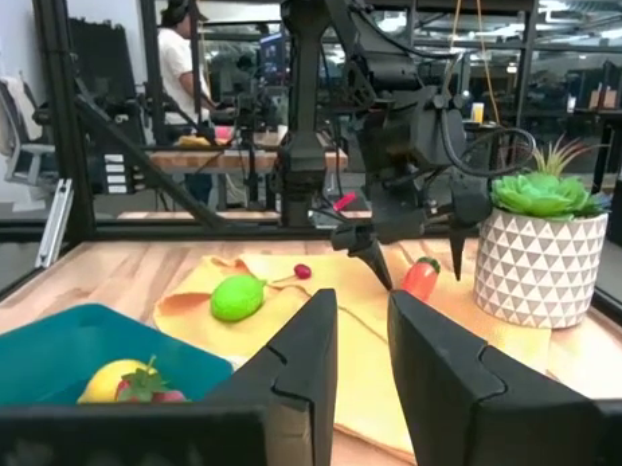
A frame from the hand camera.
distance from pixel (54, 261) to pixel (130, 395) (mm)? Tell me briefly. Looks like 438 mm.
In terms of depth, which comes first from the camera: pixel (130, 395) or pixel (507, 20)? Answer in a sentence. Pixel (130, 395) is the nearer one.
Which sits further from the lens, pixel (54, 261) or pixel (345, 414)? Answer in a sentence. I think pixel (54, 261).
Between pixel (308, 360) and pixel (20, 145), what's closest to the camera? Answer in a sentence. Pretty sure it's pixel (308, 360).
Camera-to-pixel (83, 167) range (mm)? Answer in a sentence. Pixel (83, 167) sits about 727 mm away.
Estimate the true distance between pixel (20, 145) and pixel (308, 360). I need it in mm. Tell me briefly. Around 4083 mm, point to point.
